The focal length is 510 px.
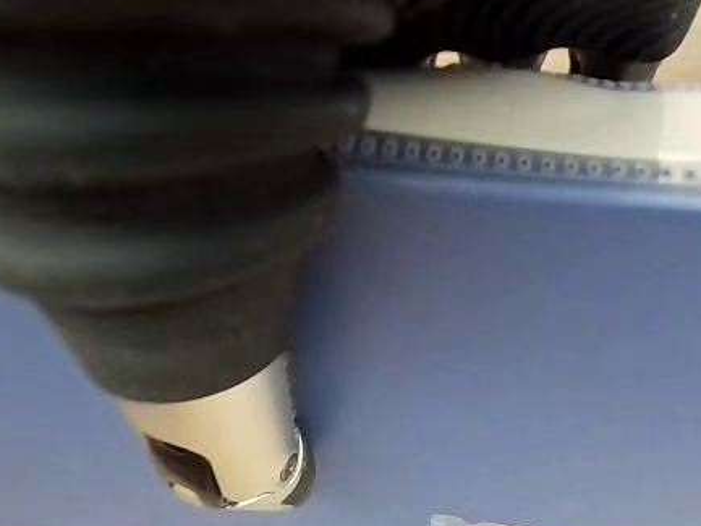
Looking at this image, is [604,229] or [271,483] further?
[271,483]

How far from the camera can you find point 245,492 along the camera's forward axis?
9.2cm

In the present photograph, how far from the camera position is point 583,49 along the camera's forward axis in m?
0.081

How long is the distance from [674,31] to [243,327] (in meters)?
0.081

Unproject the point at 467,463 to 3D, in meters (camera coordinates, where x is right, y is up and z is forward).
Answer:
(0.024, -0.042, 0.102)

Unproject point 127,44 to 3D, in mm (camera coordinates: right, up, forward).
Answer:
(-22, 21, 54)

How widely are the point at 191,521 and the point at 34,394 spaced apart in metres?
0.050

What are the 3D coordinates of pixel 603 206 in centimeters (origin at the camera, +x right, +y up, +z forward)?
(3.5, 0.8, 7.1)

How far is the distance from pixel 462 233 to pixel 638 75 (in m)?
0.047

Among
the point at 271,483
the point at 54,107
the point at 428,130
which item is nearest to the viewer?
the point at 54,107

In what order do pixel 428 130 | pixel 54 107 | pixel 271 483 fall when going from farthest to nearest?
1. pixel 271 483
2. pixel 428 130
3. pixel 54 107

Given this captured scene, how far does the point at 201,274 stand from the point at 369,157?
0.095 feet

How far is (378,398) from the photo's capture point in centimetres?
9.9

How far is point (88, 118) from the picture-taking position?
53mm

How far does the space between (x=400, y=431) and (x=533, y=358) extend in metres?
0.032

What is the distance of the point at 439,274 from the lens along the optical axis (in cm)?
8.1

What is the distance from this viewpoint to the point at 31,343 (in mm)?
114

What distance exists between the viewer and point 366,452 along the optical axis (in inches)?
4.16

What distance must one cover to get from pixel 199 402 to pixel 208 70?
0.154 ft

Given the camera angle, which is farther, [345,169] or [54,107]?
[345,169]

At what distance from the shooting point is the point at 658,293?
0.075m

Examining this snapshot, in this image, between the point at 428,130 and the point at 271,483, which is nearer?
the point at 428,130

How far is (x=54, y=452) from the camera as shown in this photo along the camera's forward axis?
13.9 centimetres
